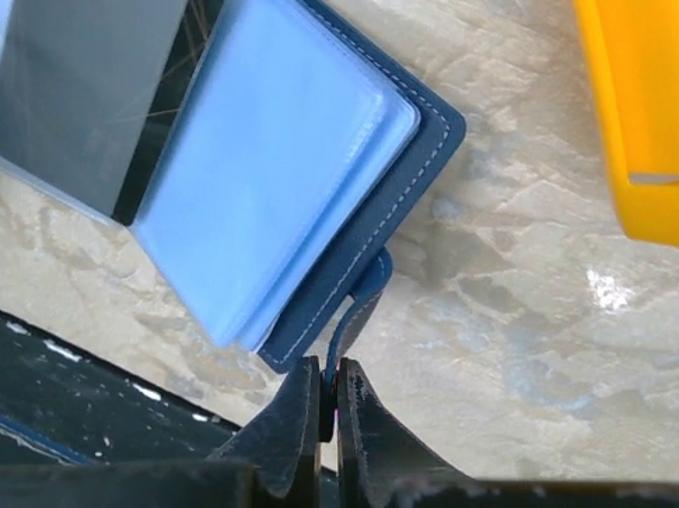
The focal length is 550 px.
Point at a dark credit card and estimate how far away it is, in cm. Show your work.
Pixel: (108, 37)
Opposite edges: (8, 31), (183, 102)
Size in pixels = √((183 − 8)² + (102 − 31)²) = 189 px
True size ≈ 5.6 cm
Depth = focal length × true size ÷ size in pixels = 550 × 5.6 ÷ 189 = 16.3 cm
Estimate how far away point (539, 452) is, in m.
0.201
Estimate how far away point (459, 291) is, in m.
0.181
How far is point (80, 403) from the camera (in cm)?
25.3
